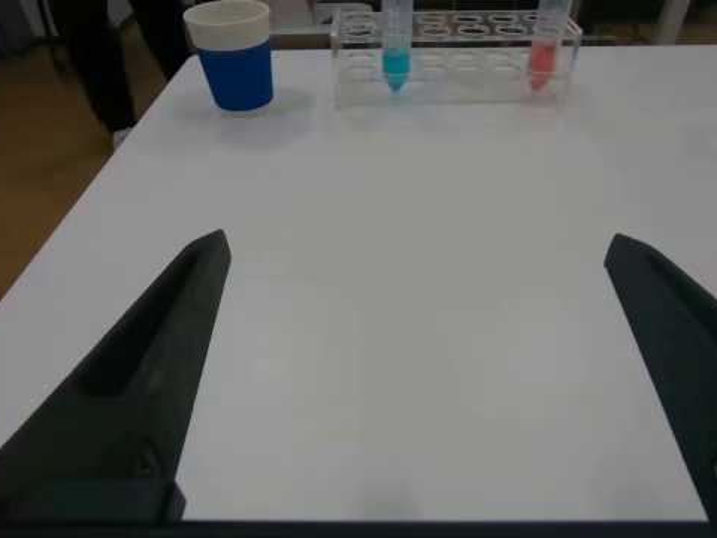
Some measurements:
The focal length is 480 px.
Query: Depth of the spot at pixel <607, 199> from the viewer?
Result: Around 369 mm
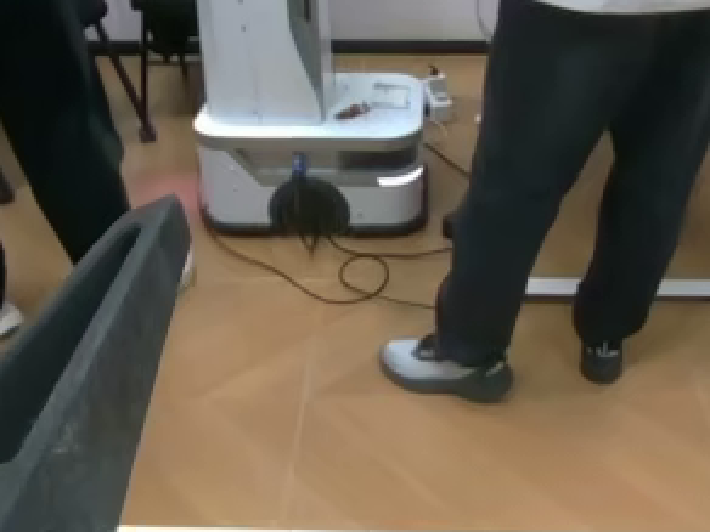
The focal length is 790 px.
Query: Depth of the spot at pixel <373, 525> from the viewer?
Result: Around 1314 mm
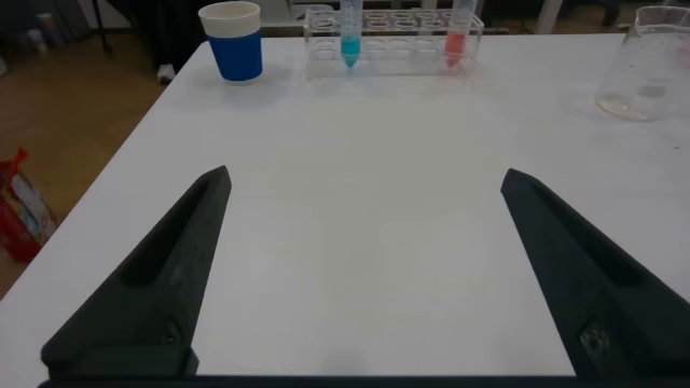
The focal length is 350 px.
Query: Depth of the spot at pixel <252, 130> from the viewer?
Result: Around 401 mm
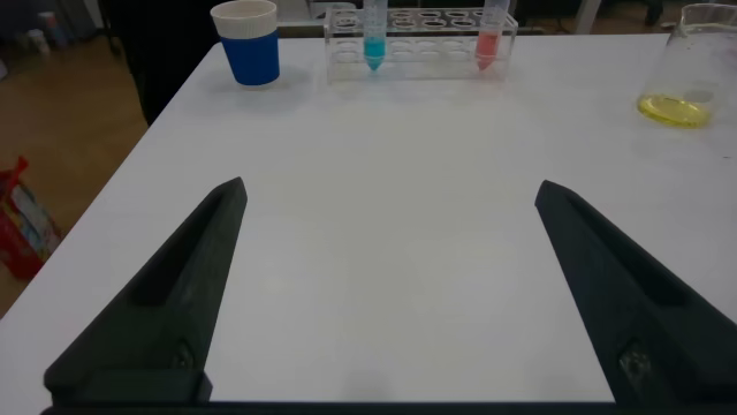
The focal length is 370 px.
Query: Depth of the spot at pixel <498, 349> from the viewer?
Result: Around 232 mm
